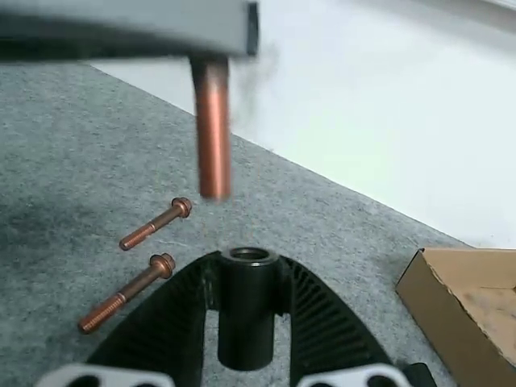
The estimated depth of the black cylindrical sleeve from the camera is 11.4 cm.
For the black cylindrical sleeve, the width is 1.7 cm.
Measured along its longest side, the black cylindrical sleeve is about 3.9 cm.
